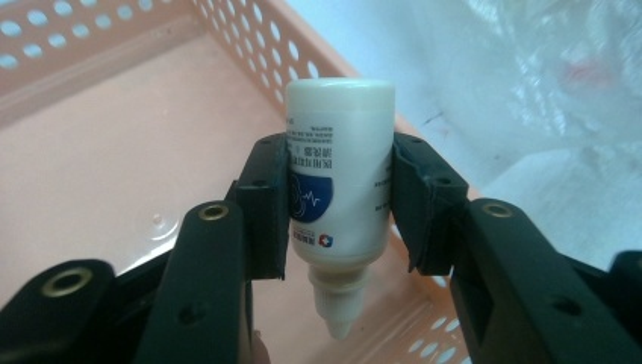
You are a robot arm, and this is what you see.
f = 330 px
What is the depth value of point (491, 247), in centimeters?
6.3 centimeters
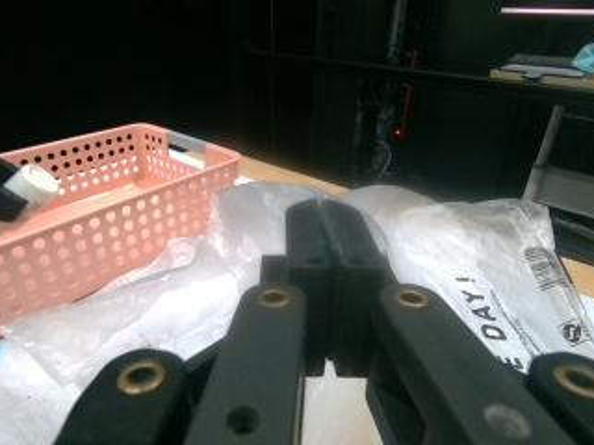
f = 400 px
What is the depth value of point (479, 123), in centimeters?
186.8 centimeters
